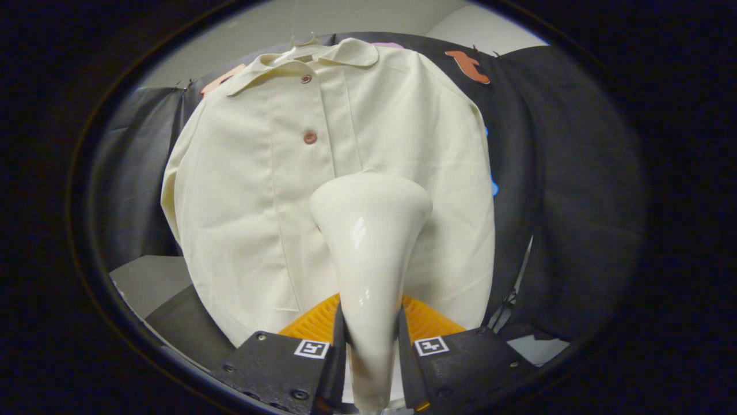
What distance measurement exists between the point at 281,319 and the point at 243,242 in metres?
0.108

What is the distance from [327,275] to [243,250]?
98 mm

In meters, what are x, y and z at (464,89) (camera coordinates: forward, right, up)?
(0.507, 0.363, 0.565)

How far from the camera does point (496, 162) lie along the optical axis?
543mm

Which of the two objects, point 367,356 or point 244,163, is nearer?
point 367,356

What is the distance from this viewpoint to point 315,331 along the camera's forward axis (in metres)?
0.083

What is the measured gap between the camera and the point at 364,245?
11.2 cm

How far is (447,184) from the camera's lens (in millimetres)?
188

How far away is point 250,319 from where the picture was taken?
0.159 metres

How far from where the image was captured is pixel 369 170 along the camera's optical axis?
0.574 feet

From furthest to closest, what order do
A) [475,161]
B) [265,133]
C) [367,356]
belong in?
[475,161]
[265,133]
[367,356]

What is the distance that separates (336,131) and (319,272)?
163 millimetres

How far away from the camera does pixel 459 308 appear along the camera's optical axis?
190 mm

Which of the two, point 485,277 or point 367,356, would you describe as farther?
point 485,277

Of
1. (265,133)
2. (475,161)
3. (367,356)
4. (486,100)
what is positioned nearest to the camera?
(367,356)

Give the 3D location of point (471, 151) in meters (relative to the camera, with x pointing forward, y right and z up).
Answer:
(0.187, 0.115, 0.084)

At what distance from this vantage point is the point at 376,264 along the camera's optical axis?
108 millimetres

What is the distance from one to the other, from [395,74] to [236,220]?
275mm

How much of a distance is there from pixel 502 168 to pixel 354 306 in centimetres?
69.9

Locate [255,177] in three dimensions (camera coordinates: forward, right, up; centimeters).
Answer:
(16.6, -12.2, 4.5)

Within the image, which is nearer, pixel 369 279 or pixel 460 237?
pixel 369 279

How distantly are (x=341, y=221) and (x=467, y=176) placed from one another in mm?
154

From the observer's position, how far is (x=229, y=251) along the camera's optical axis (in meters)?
0.164
